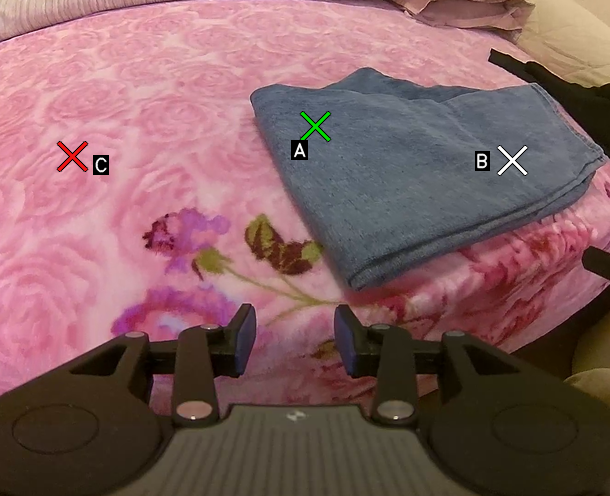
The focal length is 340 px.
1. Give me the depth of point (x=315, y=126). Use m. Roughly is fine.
0.29
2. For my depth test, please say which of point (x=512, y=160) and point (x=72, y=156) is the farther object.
point (x=512, y=160)
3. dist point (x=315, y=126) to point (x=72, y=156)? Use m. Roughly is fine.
0.24
